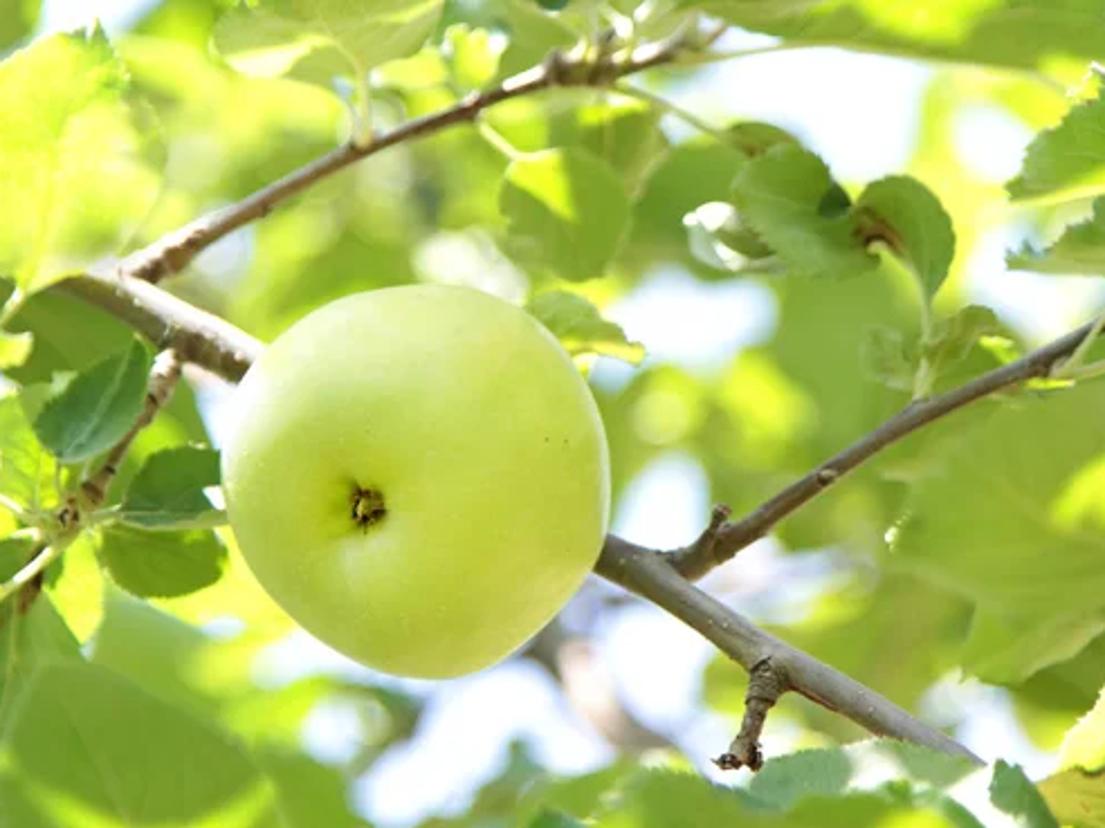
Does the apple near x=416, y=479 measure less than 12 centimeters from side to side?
yes
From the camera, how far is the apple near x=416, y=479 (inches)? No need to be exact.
17
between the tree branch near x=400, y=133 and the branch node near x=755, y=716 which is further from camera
tree branch
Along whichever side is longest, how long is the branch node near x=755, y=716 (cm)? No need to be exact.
2
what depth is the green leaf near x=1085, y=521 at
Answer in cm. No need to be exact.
34
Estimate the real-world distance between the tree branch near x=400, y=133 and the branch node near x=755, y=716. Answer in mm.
170
